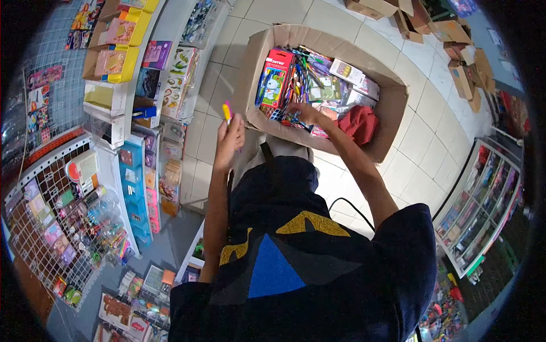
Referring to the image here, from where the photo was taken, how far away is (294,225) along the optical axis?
288 millimetres

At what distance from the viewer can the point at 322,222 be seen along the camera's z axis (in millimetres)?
264

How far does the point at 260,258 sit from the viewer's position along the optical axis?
0.235m

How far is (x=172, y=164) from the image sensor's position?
1.254 metres

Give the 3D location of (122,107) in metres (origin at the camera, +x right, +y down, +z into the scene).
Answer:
(-0.624, -0.287, 0.519)

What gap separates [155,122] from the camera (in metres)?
0.840

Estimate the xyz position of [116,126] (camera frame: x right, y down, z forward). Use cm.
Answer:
(-65.2, -20.6, 52.2)

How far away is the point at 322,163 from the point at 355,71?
1.322 metres

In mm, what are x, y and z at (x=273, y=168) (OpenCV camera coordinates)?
(15, -13, 447)

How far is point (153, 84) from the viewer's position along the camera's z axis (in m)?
0.683

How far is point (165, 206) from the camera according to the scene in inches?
56.38

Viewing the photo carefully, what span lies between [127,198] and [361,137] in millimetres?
1336

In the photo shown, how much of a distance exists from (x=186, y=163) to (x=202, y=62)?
0.842 metres

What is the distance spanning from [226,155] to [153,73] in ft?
2.471

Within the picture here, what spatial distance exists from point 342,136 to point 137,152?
3.090ft

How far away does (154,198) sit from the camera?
3.535ft

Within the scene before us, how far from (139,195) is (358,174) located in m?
1.096

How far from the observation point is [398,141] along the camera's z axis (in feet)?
4.024
